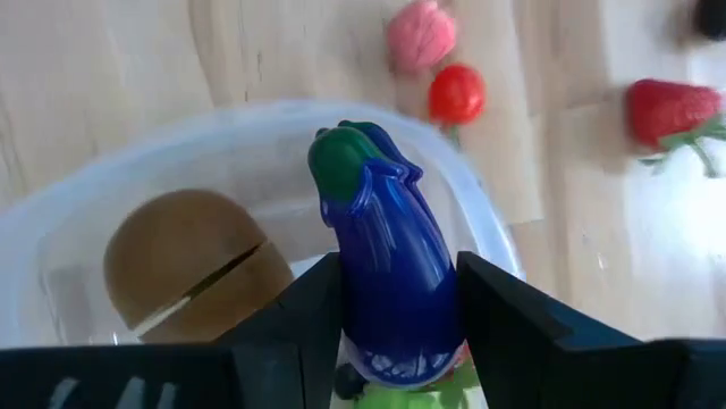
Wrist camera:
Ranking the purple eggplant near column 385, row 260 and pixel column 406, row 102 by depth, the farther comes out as pixel column 406, row 102.
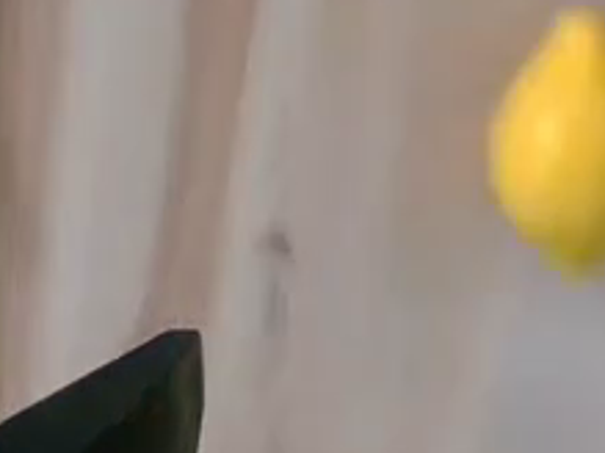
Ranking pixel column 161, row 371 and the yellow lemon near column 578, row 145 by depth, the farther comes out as the yellow lemon near column 578, row 145.
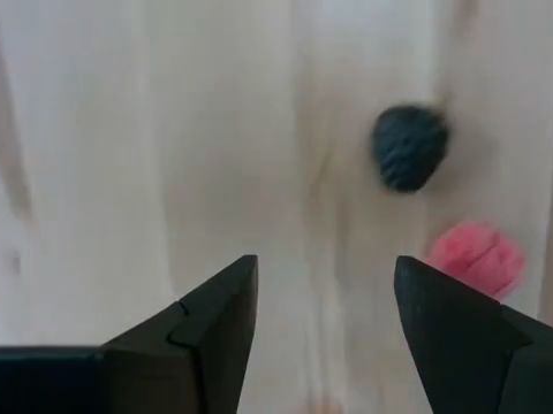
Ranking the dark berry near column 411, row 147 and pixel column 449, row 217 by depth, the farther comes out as pixel column 449, row 217.
